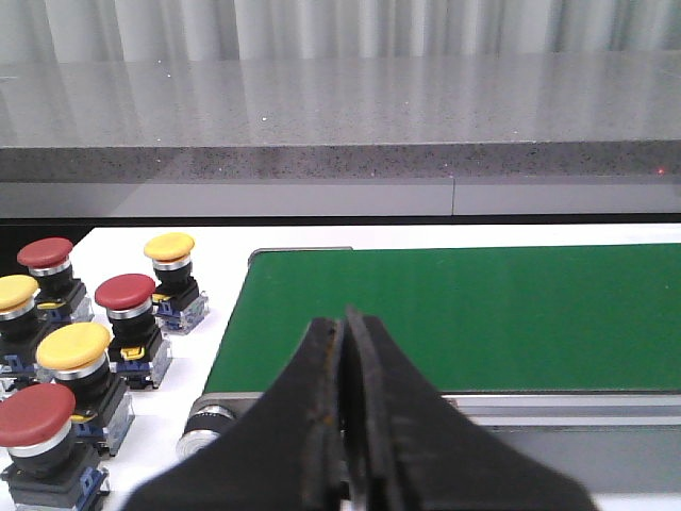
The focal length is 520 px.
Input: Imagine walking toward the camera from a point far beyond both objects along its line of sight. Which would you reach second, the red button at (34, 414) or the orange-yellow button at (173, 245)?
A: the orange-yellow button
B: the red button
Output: B
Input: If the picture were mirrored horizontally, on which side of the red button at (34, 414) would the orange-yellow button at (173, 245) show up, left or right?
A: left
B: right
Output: A
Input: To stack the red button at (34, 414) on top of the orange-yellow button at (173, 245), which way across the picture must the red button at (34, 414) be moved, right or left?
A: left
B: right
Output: B
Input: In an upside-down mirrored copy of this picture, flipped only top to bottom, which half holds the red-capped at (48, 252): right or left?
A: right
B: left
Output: B
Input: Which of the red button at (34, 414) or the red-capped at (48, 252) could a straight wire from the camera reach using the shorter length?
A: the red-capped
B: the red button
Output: B
